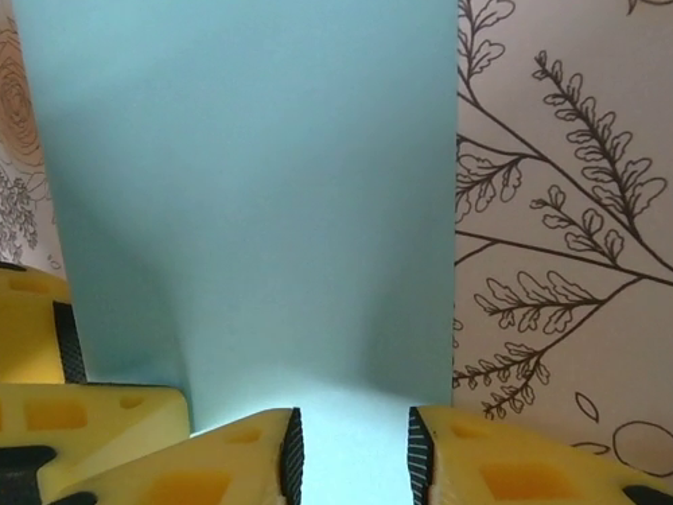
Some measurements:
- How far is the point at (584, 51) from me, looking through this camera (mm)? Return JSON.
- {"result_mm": 66}
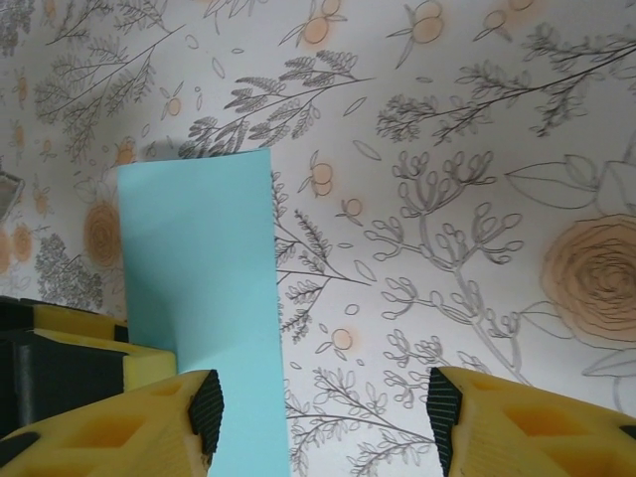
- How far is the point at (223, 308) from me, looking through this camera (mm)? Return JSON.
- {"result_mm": 191}
